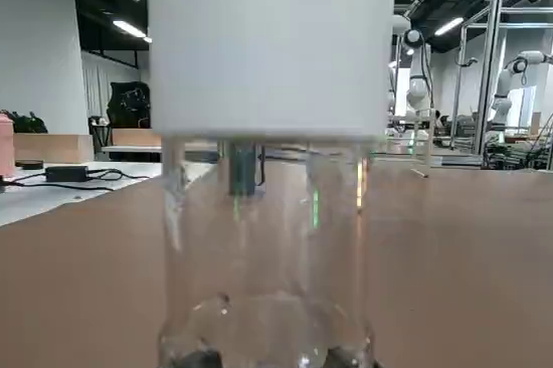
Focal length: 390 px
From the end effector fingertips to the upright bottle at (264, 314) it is 7.2 cm.
